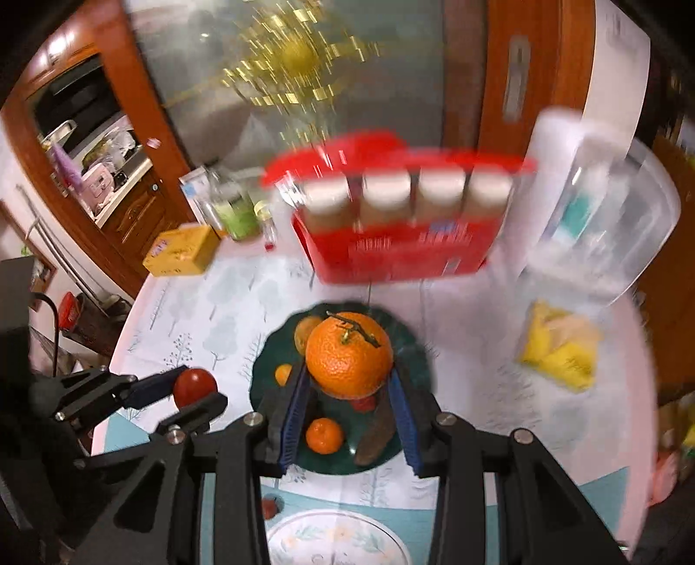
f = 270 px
Compute the depth of pixel column 286, row 320 in camera coordinates. [mm] A rough figure will do.
380 millimetres
Which sits in front relative to the camera, pixel column 367, row 280 or pixel column 265, row 388?
pixel column 265, row 388
Depth of pixel column 127, row 252 from the viewer, in mm? A rough figure will do.
989 millimetres
From the camera, how far is pixel column 541, row 335, in mm? A rough figure will do.
287 millimetres
Which of the two, pixel column 193, row 151 or pixel column 334, row 78, is further from the camera?
pixel column 193, row 151
